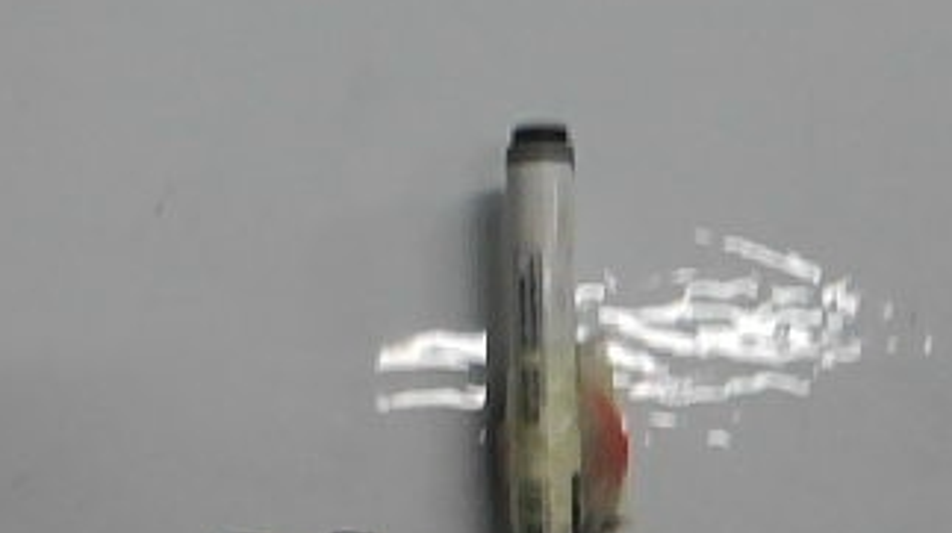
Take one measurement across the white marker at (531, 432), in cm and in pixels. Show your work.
Physical span ≈ 1.6 cm
Opposite edges: (502, 433), (579, 432)
Span in the image = √((579 - 502)² + (433 - 432)²) = 77 px
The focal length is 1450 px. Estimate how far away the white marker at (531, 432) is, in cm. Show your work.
Depth = focal length × physical span / span in the image = 1450 × 1.6 / 77 = 30.1 cm
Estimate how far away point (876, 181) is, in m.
0.343
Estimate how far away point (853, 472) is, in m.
0.337
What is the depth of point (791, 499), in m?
0.336
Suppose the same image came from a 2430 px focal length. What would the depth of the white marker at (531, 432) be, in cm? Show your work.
Depth = focal length × physical span / span in the image = 2430 × 1.6 / 77 = 50.5 cm
